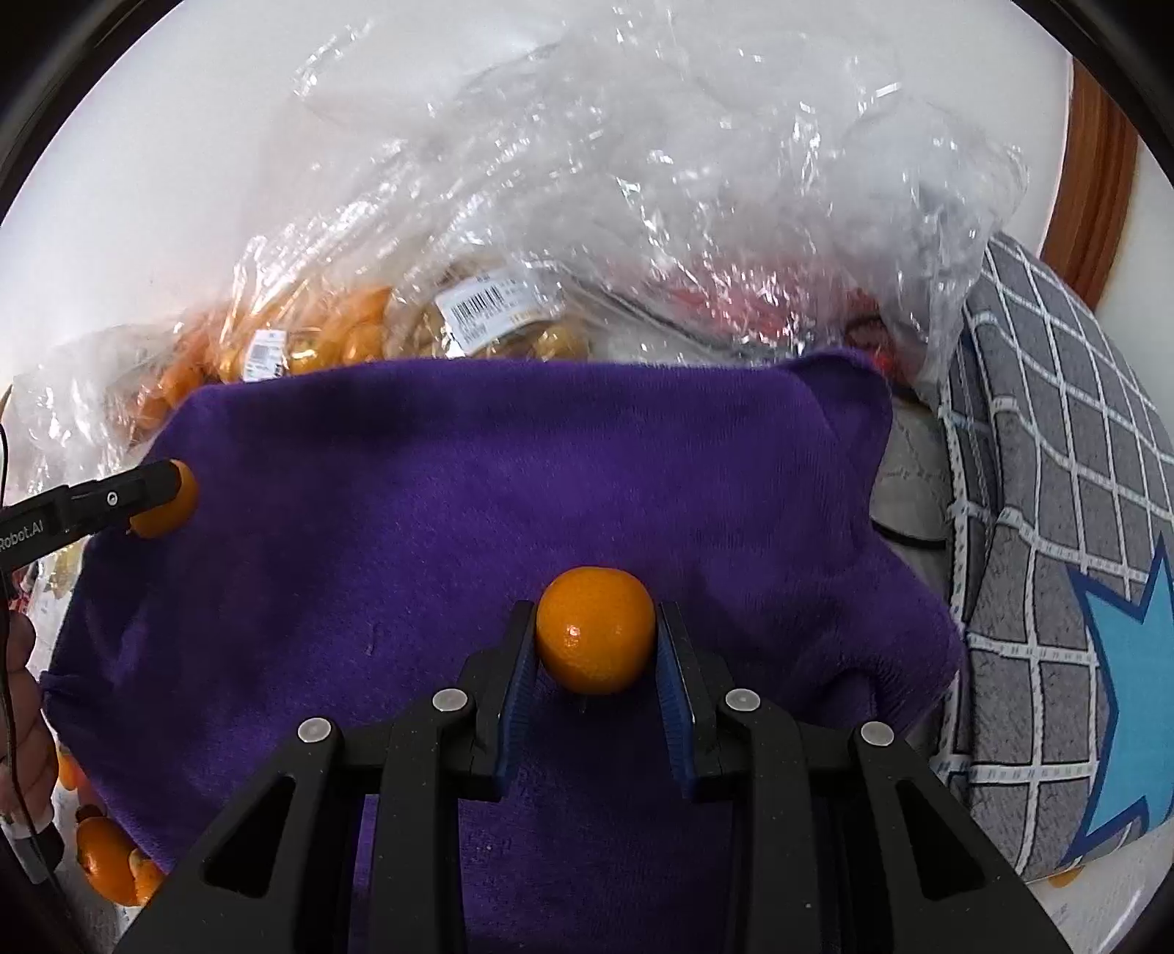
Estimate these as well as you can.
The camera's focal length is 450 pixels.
Prompt: Pushing the purple towel at (373,521) leftward: does that bring it nearer the image centre?
Response: no

Prompt: Which way should the purple towel at (373,521) slide to reach the farther side edge of the photo, left or right?
Response: right

